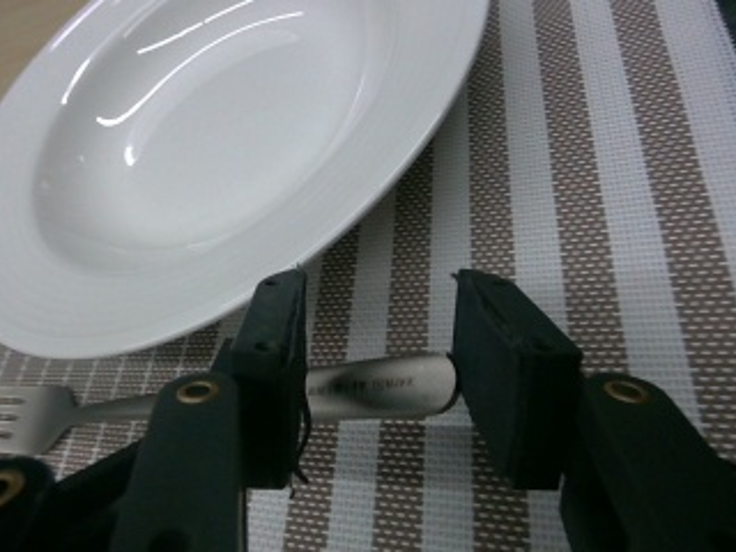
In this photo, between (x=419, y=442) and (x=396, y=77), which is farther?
(x=396, y=77)

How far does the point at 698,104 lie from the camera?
13.9cm

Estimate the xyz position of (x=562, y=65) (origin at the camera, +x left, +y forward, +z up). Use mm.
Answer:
(-61, 161, 67)

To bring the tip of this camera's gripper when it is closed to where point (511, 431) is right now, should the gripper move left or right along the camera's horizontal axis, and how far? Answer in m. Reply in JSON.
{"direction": "right", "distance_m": 0.019}

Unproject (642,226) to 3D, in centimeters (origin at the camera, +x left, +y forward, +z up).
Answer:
(-6.9, 12.9, 1.2)

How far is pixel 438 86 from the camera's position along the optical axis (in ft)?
0.42

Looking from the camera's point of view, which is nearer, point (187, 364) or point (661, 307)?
point (661, 307)

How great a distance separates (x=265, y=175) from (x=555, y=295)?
10.5cm

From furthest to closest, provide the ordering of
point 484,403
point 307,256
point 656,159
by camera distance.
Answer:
point 656,159 → point 307,256 → point 484,403

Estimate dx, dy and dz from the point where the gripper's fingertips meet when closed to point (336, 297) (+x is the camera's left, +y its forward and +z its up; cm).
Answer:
(1.1, 3.7, 0.0)

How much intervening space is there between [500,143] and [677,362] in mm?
78

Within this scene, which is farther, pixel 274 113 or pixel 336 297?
pixel 274 113

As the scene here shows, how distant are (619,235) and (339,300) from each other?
77 millimetres

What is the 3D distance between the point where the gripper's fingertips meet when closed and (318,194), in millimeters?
37

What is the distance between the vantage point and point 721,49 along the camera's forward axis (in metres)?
0.14

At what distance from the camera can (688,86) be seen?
0.14m

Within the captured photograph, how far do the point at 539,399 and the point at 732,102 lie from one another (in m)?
0.12

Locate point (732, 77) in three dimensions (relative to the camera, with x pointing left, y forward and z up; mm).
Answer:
(-98, 140, 53)

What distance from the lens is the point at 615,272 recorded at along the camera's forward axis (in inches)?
4.96

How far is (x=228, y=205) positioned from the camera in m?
0.18

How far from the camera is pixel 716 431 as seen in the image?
0.10 metres

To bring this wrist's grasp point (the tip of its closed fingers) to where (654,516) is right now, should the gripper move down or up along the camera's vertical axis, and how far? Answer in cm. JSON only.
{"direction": "down", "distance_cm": 1.7}

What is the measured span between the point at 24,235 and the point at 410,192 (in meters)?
0.14

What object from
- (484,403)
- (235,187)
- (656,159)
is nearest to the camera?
(484,403)

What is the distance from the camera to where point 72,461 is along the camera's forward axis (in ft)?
0.51

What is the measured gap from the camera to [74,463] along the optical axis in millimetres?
153

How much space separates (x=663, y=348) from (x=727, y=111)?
0.07 meters
